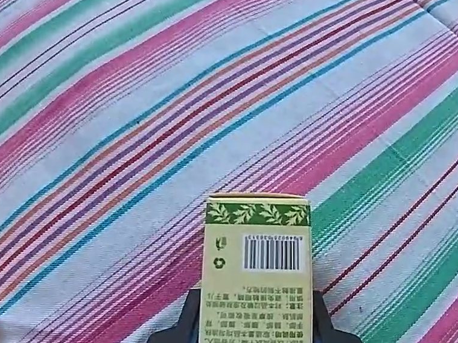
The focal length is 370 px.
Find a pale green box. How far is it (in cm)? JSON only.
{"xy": [254, 327], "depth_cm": 9.4}
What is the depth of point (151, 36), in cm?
16.9
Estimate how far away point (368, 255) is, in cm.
13.1
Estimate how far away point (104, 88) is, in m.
0.157
